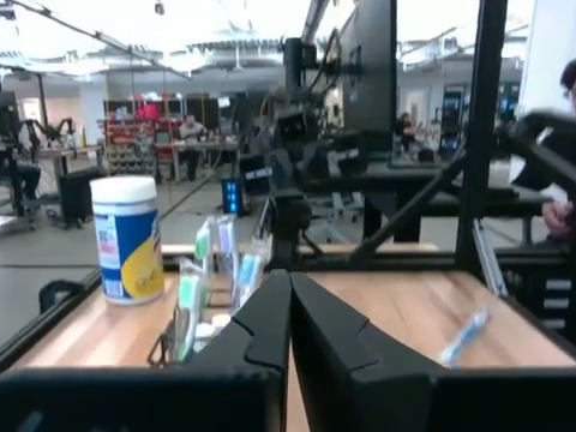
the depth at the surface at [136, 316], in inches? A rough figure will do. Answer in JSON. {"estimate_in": 20}
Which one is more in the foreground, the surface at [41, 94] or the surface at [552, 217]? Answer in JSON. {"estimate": "surface at [552, 217]"}
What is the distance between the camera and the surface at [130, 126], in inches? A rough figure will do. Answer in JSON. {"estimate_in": 174}
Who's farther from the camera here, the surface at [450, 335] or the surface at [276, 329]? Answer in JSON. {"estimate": "surface at [450, 335]"}
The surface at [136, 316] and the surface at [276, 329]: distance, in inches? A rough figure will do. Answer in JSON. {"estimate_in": 19}
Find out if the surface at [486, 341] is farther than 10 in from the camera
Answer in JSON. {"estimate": true}
